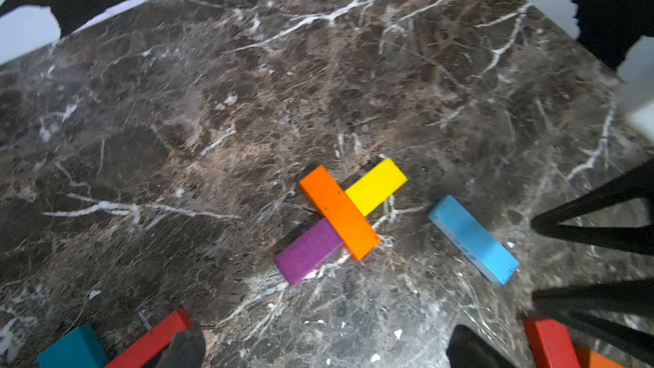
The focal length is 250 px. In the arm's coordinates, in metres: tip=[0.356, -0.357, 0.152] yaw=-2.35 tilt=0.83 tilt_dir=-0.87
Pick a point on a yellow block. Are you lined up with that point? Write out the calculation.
Yellow block: at (376, 187)
Where the gripper would land if it went straight down: (305, 313)
Error right in the image ~ 0.066 m
Error up in the image ~ 0.108 m
Image right, in the arm's axes = (cos(yaw), sin(yaw)) = (cos(-2.35), sin(-2.35)) = (-0.703, -0.711)
Image up, in the arm's axes = (-sin(yaw), cos(yaw)) = (0.711, -0.703)
Move = error right * image right + error up * image up = 0.066 * (-0.703, -0.711) + 0.108 * (0.711, -0.703) = (0.030, -0.123) m
Target = tip + move = (0.356, -0.357) + (0.030, -0.123) = (0.386, -0.480) m
Distance to move = sqrt(0.030**2 + (-0.123)**2) = 0.127 m
Lined up (within 0.02 m)? 0.127 >= 0.02, so no
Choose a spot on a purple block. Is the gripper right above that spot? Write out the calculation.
Purple block: at (308, 251)
Where the gripper would land if it went straight down: (305, 313)
Error right in the image ~ 0.001 m
Error up in the image ~ 0.049 m
Image right, in the arm's axes = (cos(yaw), sin(yaw)) = (cos(-2.35), sin(-2.35)) = (-0.703, -0.711)
Image up, in the arm's axes = (-sin(yaw), cos(yaw)) = (0.711, -0.703)
Move = error right * image right + error up * image up = 0.001 * (-0.703, -0.711) + 0.049 * (0.711, -0.703) = (0.034, -0.035) m
Target = tip + move = (0.356, -0.357) + (0.034, -0.035) = (0.390, -0.392) m
Distance to move = sqrt(0.034**2 + (-0.035)**2) = 0.049 m
Lined up (within 0.02 m)? 0.049 >= 0.02, so no
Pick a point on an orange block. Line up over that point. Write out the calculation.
Orange block: at (339, 212)
Where the gripper would land if it went straight down: (305, 313)
Error right in the image ~ 0.030 m
Error up in the image ~ 0.083 m
Image right, in the arm's axes = (cos(yaw), sin(yaw)) = (cos(-2.35), sin(-2.35)) = (-0.703, -0.711)
Image up, in the arm's axes = (-sin(yaw), cos(yaw)) = (0.711, -0.703)
Move = error right * image right + error up * image up = 0.030 * (-0.703, -0.711) + 0.083 * (0.711, -0.703) = (0.038, -0.080) m
Target = tip + move = (0.356, -0.357) + (0.038, -0.080) = (0.394, -0.437) m
Distance to move = sqrt(0.038**2 + (-0.080)**2) = 0.089 m
Lined up to begin with (within 0.02 m)? 0.089 >= 0.02, so no
